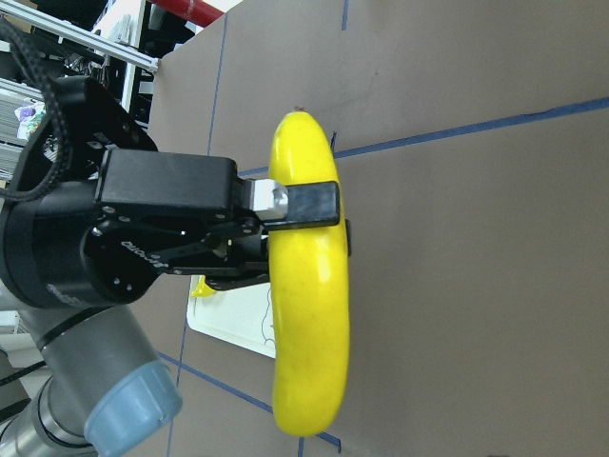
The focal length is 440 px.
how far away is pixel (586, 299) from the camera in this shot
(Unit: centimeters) Around 39.0 centimeters
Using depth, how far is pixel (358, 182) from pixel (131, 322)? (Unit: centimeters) Around 38.0 centimeters
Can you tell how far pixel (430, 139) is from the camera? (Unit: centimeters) Around 54.2 centimeters
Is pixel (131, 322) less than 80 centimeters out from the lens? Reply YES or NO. YES
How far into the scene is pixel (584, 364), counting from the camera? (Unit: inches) Around 15.1 inches
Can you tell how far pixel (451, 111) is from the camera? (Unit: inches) Around 20.7 inches
